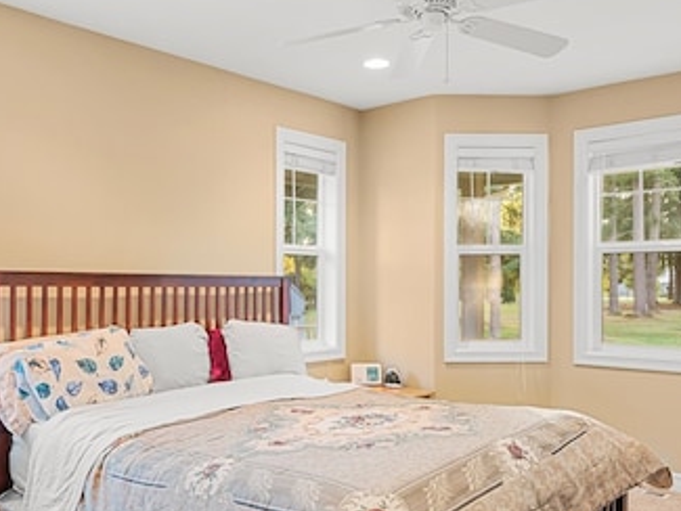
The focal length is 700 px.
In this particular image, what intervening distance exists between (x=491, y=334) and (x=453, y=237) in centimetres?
78

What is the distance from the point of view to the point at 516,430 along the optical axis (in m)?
2.81

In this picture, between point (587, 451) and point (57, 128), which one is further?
point (57, 128)

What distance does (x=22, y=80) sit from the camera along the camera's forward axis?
11.4 feet

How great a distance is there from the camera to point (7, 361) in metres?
3.03

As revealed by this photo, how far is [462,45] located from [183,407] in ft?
8.44

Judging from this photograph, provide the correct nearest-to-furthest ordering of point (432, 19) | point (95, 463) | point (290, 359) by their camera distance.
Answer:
point (95, 463) < point (432, 19) < point (290, 359)

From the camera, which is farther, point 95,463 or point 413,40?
point 413,40

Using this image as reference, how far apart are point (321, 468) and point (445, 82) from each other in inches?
134

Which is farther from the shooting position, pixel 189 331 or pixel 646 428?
pixel 646 428

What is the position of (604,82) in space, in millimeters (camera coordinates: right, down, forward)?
(1793, -1176, 5002)

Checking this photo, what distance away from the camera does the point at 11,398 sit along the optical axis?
2.99m

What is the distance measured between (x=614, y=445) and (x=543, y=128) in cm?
285

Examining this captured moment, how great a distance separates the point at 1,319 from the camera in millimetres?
3240

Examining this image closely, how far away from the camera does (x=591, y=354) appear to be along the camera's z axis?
513 cm

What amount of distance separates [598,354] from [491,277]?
92 centimetres

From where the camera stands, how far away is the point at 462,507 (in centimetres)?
221

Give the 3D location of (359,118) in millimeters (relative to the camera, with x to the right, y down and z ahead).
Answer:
(139, -1095, 5707)

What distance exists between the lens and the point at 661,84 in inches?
192

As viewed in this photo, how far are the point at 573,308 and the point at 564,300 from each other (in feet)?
0.28

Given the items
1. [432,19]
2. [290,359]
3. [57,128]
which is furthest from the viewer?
[290,359]

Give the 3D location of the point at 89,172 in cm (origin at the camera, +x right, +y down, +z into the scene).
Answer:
(-138, -45, 377)

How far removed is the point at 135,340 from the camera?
3601 millimetres
